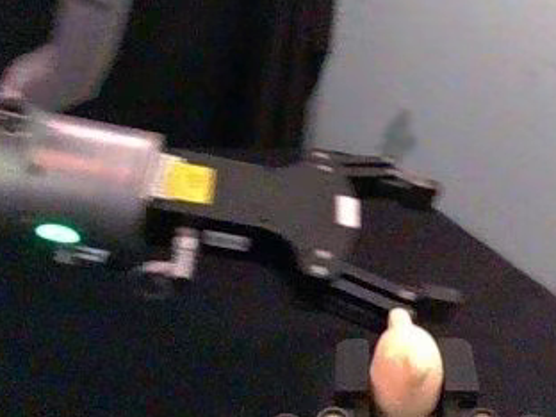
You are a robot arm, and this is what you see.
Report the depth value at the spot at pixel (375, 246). around 25 in
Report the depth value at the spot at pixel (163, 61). around 37 in
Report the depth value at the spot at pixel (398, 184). around 15 in
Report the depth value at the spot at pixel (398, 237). around 26 in
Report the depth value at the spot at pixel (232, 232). around 13 in
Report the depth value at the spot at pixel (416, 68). around 30 in
